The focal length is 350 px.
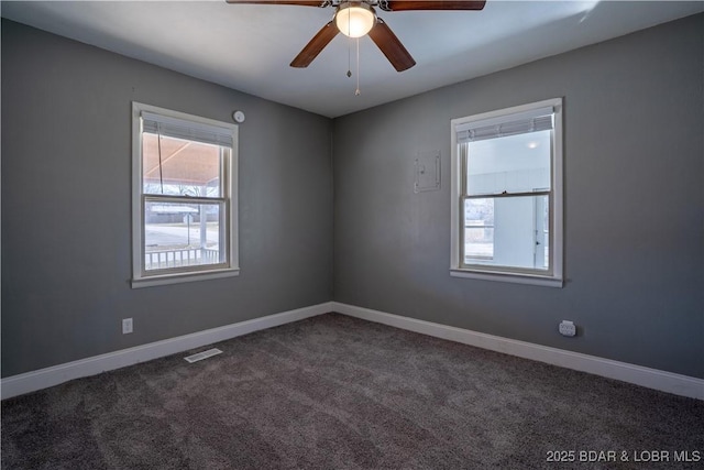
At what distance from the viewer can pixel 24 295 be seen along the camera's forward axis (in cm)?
248

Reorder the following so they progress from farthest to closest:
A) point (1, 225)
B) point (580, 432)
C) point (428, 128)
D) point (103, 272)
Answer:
1. point (428, 128)
2. point (103, 272)
3. point (1, 225)
4. point (580, 432)

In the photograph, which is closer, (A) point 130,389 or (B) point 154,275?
(A) point 130,389

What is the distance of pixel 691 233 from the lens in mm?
2414

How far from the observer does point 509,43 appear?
9.07 ft

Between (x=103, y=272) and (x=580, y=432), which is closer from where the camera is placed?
(x=580, y=432)

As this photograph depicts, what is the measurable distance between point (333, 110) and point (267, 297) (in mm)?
2451

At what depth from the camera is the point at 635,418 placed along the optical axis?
215cm

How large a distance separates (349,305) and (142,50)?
3438 mm

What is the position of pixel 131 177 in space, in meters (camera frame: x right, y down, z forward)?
(-1.89, -0.49, 2.97)

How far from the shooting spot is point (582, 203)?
9.33 ft

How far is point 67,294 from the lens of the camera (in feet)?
8.73

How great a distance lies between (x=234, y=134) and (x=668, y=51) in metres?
3.71

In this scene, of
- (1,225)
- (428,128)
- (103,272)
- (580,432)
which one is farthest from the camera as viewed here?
(428,128)

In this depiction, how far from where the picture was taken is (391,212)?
4152 millimetres

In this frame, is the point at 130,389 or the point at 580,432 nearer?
the point at 580,432

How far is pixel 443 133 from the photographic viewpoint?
365cm

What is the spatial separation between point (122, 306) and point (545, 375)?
3.50 meters

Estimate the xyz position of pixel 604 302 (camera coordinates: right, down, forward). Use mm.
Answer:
(1997, 531, 2750)

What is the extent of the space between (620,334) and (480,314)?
110 cm

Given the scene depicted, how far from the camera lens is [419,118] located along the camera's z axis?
3846 millimetres

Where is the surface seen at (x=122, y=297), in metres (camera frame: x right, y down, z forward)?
(-1.93, 0.53, 2.93)

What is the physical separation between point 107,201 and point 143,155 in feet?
1.69
